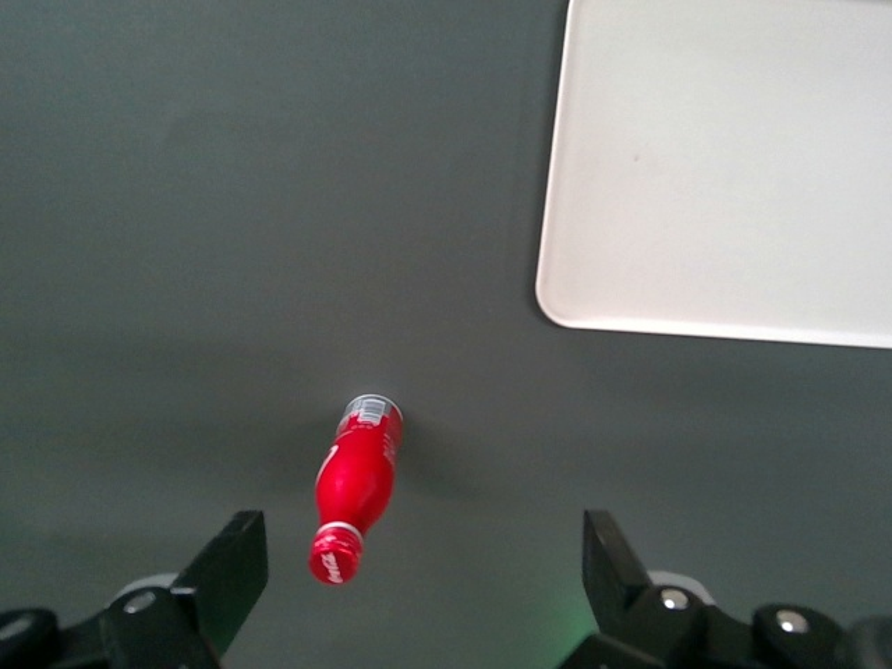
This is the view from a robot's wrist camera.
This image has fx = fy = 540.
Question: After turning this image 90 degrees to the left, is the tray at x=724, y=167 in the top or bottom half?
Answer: Top.

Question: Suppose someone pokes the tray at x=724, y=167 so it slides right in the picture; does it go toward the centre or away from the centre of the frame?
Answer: Away from the centre.

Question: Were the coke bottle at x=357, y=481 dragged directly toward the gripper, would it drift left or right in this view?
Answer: Right.

